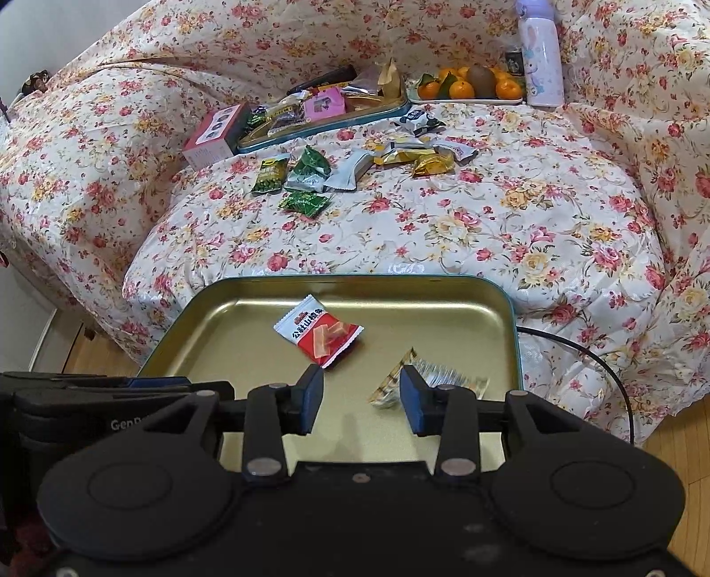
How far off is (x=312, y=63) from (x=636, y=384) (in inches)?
29.19

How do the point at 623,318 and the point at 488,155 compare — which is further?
the point at 488,155

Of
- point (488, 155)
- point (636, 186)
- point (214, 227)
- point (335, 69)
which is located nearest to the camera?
point (636, 186)

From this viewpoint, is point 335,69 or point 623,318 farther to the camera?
point 335,69

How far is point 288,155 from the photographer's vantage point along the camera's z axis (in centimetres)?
43.7

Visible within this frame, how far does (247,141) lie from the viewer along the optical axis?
1.656 feet

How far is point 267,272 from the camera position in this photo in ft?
1.10

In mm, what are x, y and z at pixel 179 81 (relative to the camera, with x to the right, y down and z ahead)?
(-385, -437, 508)

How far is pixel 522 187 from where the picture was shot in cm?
31.1

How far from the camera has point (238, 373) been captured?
275mm

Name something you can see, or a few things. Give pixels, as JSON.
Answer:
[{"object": "patterned brown packet", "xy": [426, 377]}]

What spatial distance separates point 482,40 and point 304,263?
1.683 ft

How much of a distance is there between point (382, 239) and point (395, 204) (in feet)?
0.17

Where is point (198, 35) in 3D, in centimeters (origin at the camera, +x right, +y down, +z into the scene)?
(-32.2, -49.8, 43.9)

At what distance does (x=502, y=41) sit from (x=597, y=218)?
0.41 m

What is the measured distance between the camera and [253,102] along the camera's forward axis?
60.7 cm

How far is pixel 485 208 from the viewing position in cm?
31.1

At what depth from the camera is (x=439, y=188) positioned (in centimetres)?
34.2
